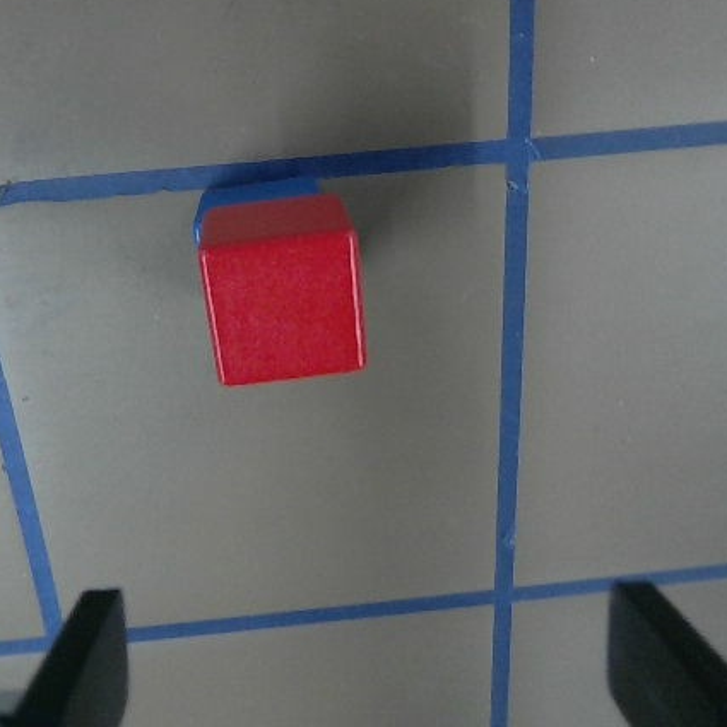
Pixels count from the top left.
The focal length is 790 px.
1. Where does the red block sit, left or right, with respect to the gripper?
left
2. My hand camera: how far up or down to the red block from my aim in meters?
0.068 up
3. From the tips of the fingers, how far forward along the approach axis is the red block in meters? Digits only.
0.094
